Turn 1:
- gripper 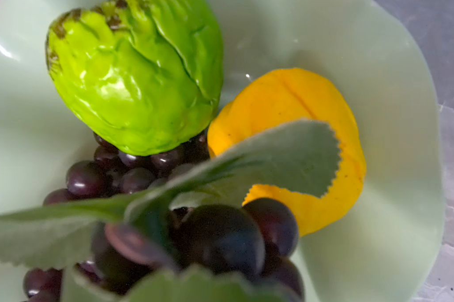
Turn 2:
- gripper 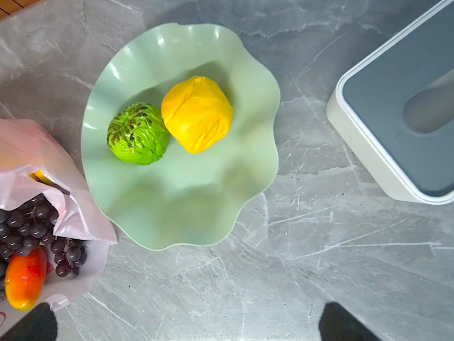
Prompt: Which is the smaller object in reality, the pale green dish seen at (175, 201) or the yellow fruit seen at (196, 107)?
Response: The yellow fruit

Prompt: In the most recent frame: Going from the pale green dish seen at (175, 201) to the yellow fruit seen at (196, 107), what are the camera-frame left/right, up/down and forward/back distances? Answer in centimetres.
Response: Right 2.5 cm, then up 9.5 cm, then back 5.9 cm

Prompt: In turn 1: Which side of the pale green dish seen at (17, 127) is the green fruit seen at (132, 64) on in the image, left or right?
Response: Right

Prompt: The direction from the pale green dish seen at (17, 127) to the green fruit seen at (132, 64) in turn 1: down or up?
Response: Up

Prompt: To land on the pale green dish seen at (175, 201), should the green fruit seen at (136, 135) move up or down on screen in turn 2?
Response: Down

